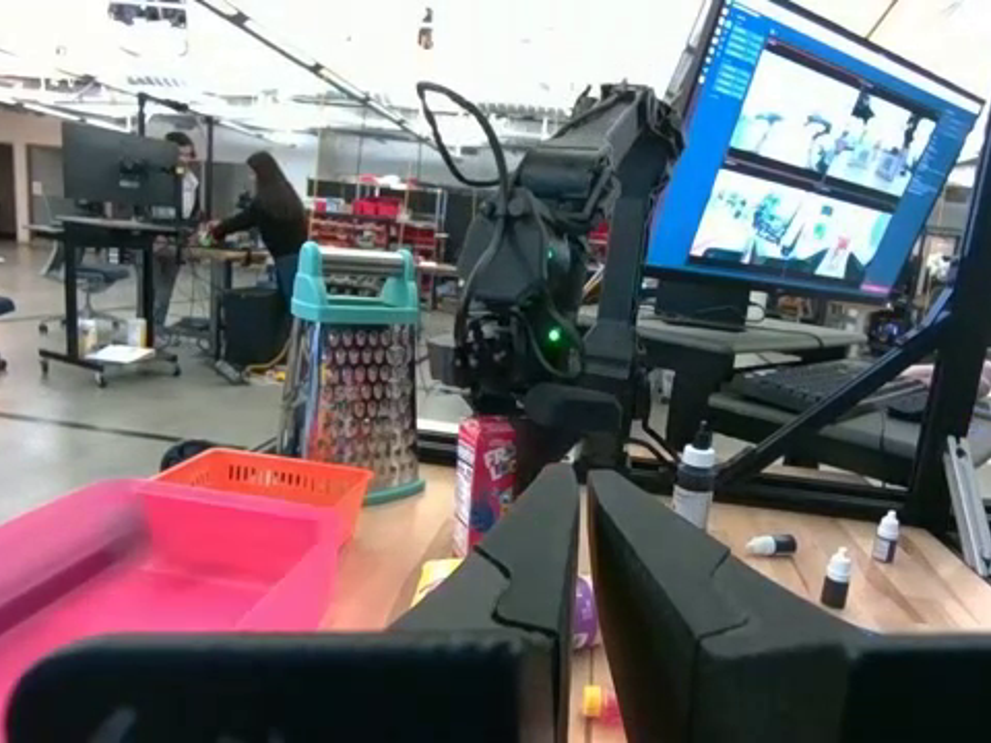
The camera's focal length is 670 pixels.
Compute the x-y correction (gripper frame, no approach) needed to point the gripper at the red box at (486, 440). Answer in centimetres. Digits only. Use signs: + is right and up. [-3.5, -13.8]
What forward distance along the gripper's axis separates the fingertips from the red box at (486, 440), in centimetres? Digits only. 31.3
